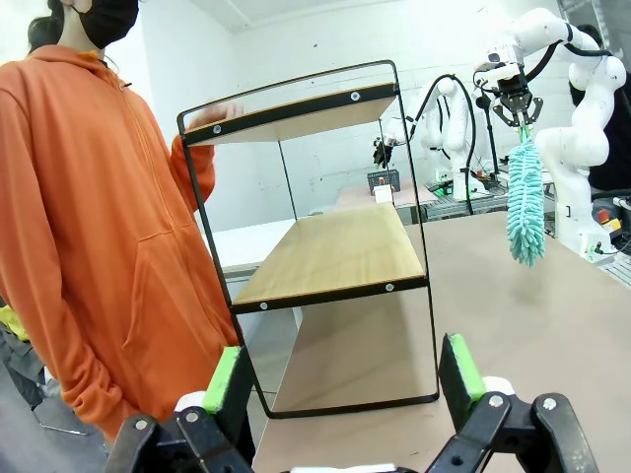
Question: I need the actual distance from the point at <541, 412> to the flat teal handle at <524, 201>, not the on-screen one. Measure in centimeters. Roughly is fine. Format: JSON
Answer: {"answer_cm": 54}

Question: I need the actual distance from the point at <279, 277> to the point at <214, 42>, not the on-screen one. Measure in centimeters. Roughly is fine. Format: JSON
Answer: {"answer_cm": 321}

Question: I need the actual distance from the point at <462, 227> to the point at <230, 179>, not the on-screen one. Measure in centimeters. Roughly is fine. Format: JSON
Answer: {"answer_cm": 213}

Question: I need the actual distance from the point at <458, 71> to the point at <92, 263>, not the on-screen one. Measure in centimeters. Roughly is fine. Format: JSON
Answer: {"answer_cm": 380}

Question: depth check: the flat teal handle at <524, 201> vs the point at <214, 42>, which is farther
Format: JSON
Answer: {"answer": "point at <214, 42>"}

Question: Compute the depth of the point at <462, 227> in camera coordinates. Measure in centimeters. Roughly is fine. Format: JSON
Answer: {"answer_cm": 98}

